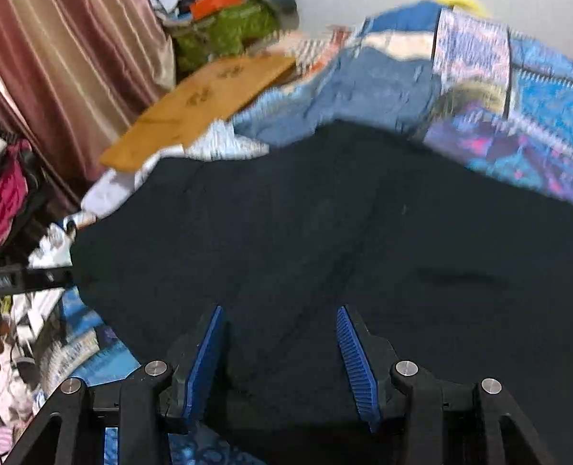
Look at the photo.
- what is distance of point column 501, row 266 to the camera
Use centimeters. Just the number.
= 12.3
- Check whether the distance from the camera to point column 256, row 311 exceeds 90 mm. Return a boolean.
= True
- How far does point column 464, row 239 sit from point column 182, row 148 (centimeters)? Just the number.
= 47.0
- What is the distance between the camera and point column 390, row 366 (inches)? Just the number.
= 3.2
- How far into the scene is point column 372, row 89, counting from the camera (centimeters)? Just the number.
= 41.5
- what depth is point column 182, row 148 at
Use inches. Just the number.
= 19.1
